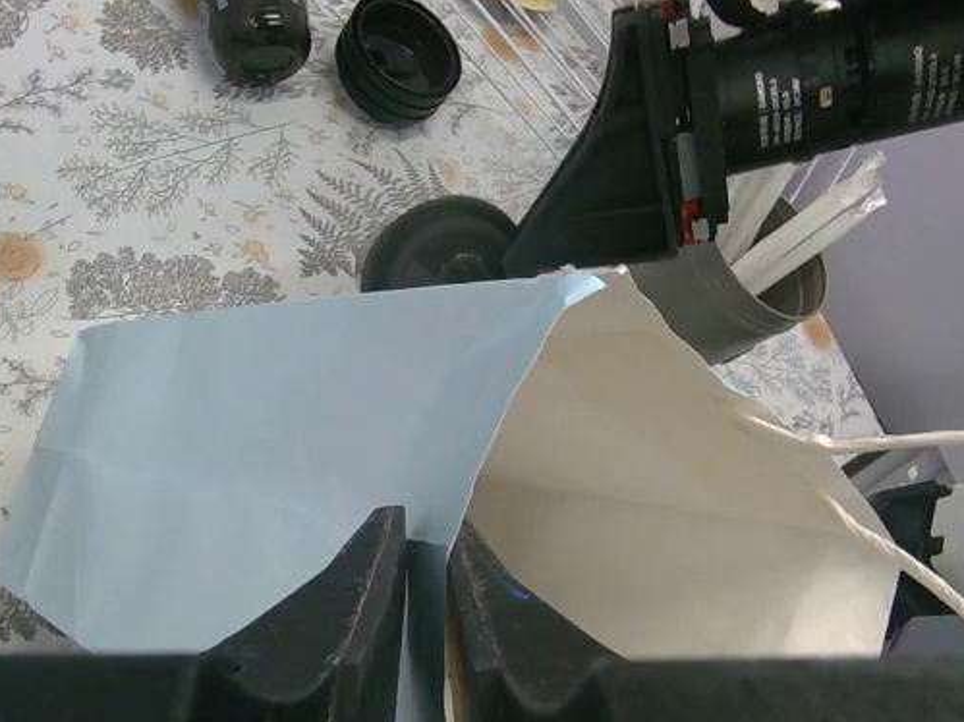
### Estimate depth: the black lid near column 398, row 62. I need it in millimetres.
~559mm

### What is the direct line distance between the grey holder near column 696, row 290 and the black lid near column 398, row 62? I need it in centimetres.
~27.8cm

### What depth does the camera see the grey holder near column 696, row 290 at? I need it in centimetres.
~48.1cm

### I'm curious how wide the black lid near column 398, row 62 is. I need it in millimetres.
~85mm

